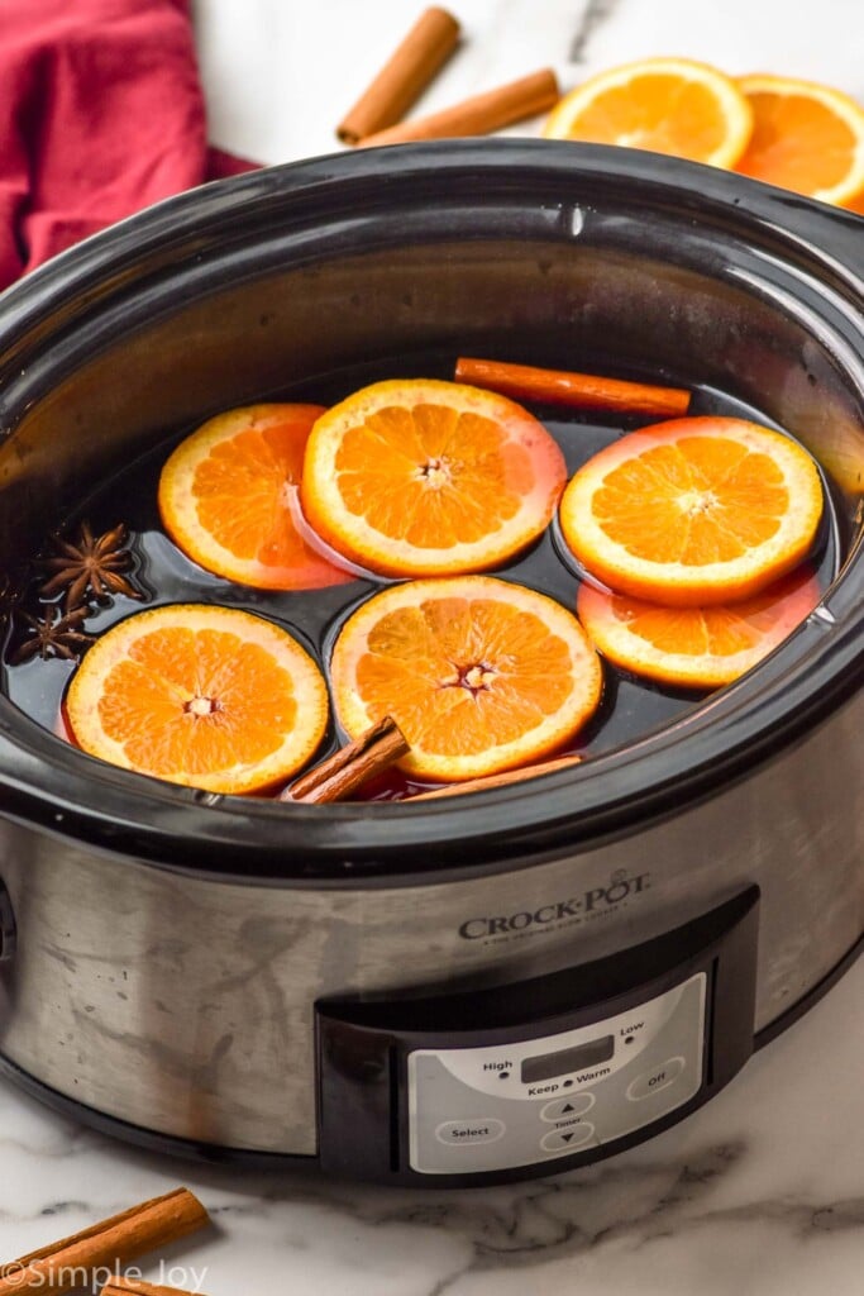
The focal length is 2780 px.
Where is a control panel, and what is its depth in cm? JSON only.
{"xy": [538, 1058], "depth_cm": 72.7}
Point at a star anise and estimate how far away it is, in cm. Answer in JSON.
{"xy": [90, 567], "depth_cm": 84.1}
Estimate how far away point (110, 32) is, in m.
1.085
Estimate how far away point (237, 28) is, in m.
1.149
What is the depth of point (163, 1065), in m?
0.748
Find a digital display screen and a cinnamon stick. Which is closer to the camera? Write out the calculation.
Digital display screen: at (568, 1061), depth ≈ 73.1 cm
Cinnamon stick: at (572, 389), depth ≈ 89.2 cm
Depths: 73.1 < 89.2
Closer: digital display screen
